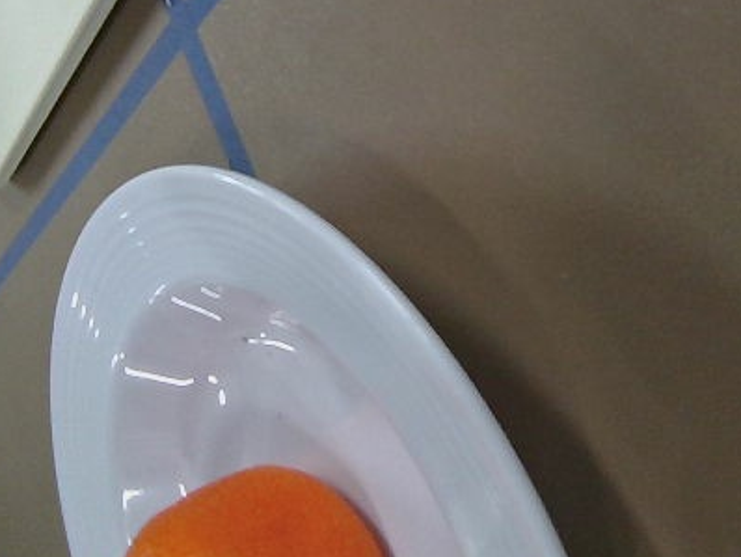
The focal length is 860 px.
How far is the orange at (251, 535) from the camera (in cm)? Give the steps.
True size ≈ 5.7 cm
Endpoints: (138, 535), (375, 535)
Size in the image = 375 − 138 = 237 px
Distance from the camera = focal length × true size ÷ size in the image = 860 × 5.7 ÷ 237 = 20.7 cm
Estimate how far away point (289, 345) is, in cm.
22.3
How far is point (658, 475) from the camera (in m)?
0.17
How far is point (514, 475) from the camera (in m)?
0.14
